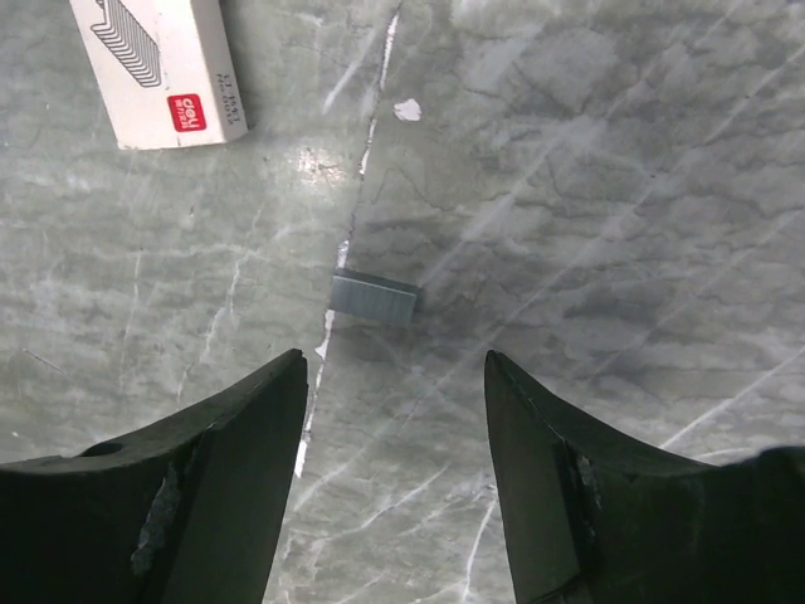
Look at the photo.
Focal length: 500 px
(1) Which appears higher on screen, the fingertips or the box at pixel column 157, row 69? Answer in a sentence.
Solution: In the camera image, the box at pixel column 157, row 69 appears higher than the fingertips.
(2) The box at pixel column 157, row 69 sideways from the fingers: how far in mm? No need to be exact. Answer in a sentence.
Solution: It comes to 55 mm to the left.
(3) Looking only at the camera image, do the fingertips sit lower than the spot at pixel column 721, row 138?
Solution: Yes.
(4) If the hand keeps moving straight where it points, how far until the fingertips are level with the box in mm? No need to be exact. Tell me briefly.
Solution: Approximately 35 mm.
